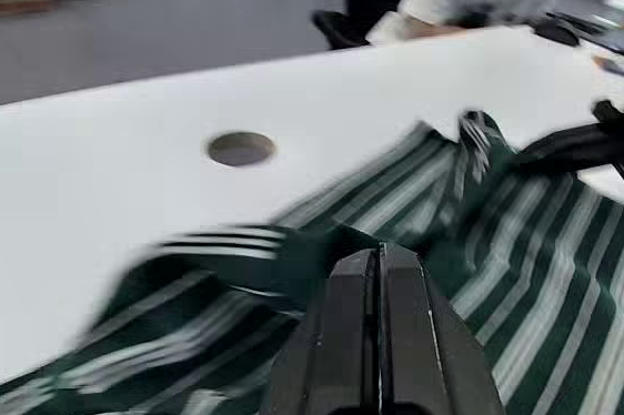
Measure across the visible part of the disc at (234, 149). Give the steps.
Real size ≈ 6.3 cm
Edges: (207, 149), (275, 149)
Size in the image = 275 − 207 = 68 px
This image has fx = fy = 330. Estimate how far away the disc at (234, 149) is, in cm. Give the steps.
Depth = focal length × real size ÷ size in the image = 330 × 6.3 ÷ 68 = 30.6 cm
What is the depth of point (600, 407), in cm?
18.4
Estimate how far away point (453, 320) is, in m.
0.06
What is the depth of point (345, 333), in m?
0.06
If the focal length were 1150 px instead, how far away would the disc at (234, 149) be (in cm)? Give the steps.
Depth = focal length × real size ÷ size in the image = 1150 × 6.3 ÷ 68 = 106.5 cm
